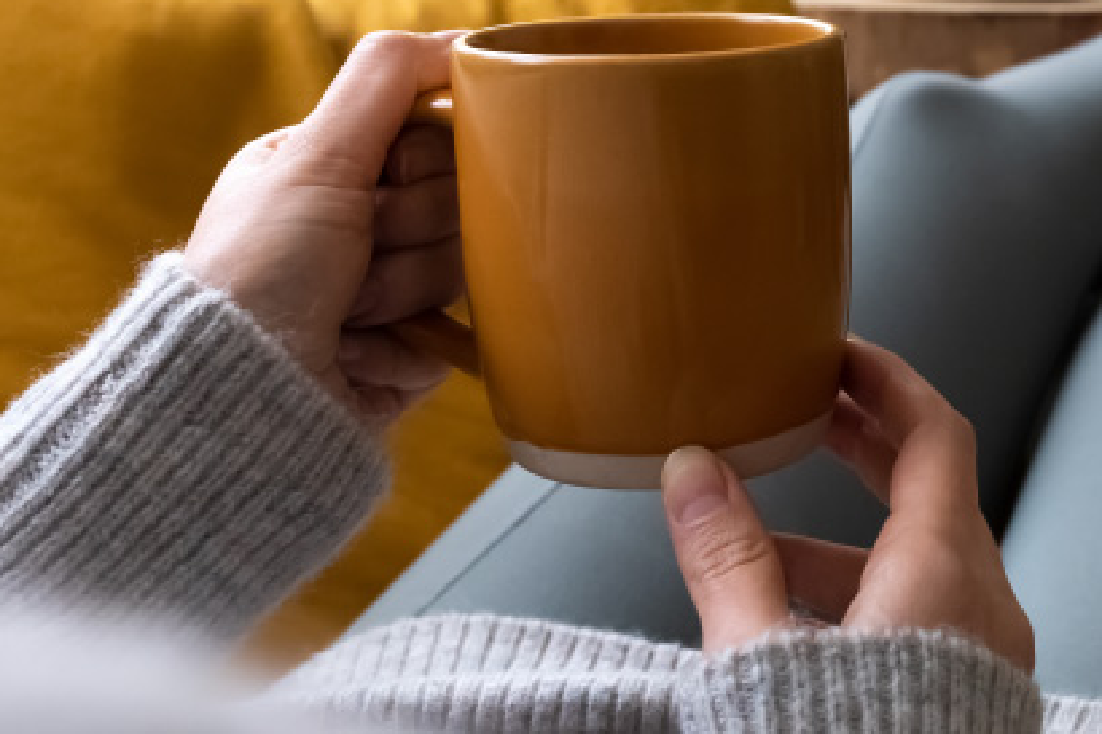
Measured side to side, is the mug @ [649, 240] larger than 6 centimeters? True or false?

true

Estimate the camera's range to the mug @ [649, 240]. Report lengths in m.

0.526

